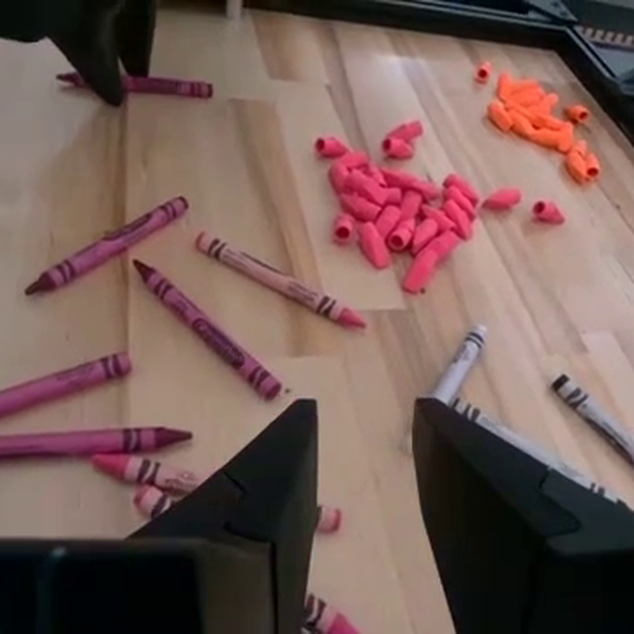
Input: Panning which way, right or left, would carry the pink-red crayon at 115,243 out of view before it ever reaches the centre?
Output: Right.
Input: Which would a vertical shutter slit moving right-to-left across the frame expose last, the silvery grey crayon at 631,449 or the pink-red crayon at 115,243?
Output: The pink-red crayon.
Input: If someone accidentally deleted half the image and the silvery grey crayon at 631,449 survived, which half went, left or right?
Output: Left.
